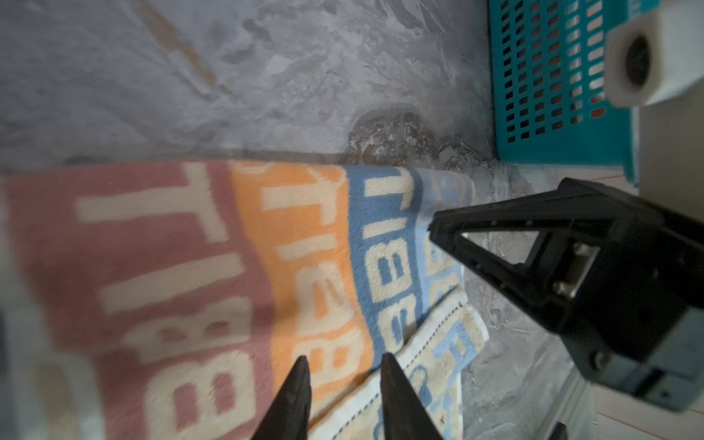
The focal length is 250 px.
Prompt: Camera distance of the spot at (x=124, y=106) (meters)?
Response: 0.100 meters

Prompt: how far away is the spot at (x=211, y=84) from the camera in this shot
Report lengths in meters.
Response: 0.118 meters

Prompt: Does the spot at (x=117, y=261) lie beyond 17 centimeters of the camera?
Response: no

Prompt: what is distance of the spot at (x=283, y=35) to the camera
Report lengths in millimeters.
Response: 138 millimeters

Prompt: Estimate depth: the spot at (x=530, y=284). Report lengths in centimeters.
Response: 13.6 centimeters

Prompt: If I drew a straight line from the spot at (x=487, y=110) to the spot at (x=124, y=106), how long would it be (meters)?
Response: 0.306 meters

